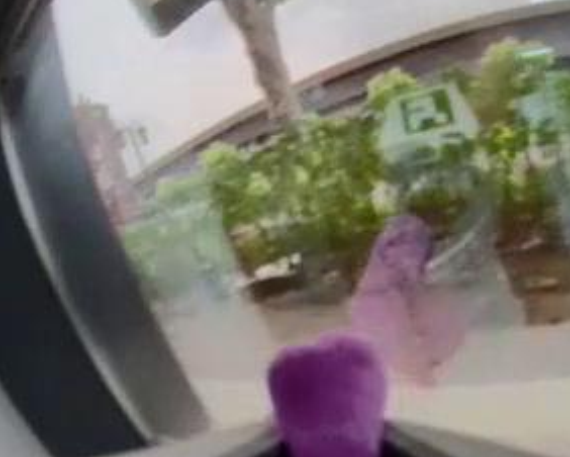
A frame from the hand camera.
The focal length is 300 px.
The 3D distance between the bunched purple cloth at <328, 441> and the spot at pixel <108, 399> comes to 430 mm.
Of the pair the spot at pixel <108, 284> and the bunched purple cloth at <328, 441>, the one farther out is the spot at pixel <108, 284>.
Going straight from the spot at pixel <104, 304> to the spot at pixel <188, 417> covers 254 mm.
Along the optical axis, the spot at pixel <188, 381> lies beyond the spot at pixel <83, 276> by 125 mm.
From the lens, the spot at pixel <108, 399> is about 364 mm away.
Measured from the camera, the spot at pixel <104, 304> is 413 mm away.
